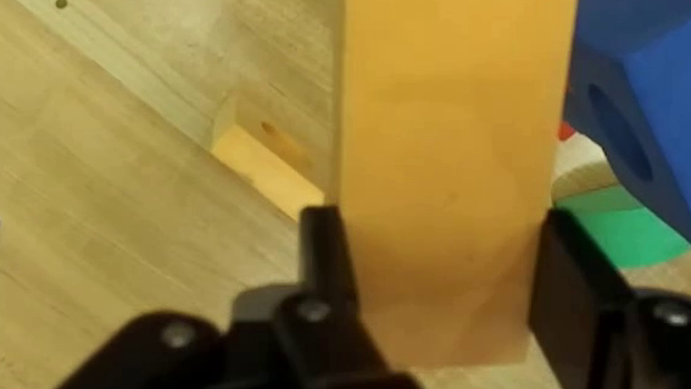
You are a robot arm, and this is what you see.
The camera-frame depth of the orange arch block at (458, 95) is 158 mm.
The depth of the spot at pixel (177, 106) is 532 mm.
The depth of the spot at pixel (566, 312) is 153 mm.
